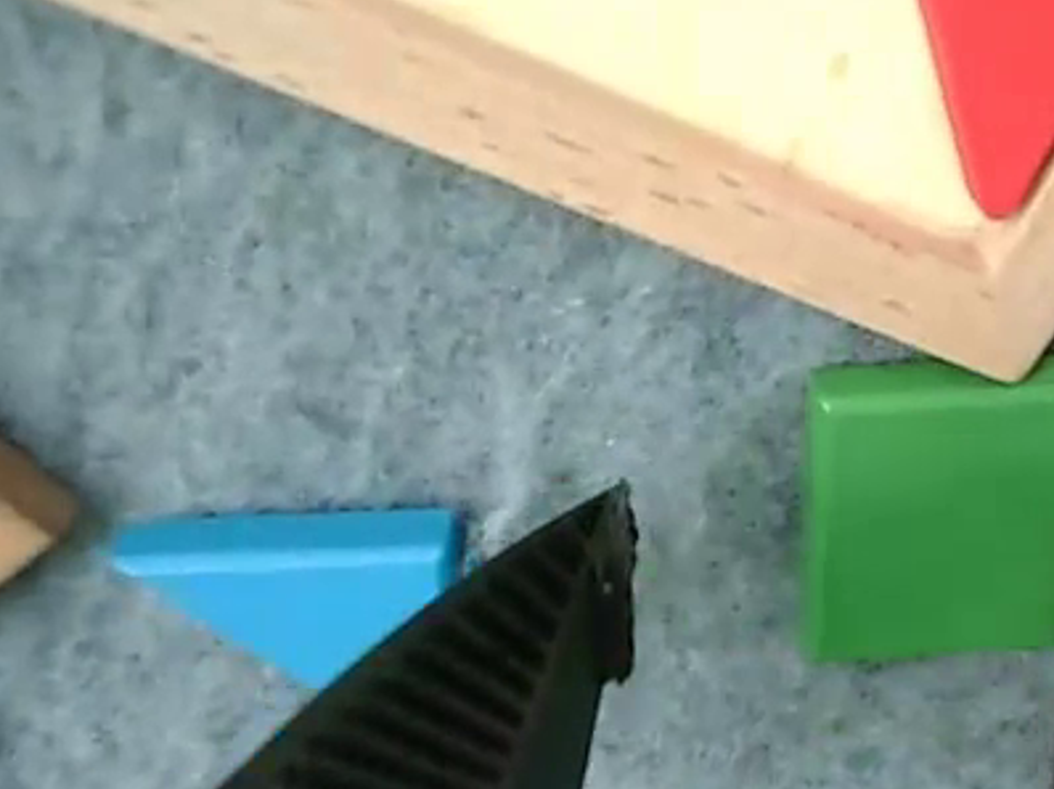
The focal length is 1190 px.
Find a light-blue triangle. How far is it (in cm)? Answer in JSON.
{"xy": [308, 589], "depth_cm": 12.6}
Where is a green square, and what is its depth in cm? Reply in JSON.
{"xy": [949, 480], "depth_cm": 12.5}
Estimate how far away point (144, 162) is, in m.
0.11
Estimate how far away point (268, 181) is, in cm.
11.5
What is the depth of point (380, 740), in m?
0.09
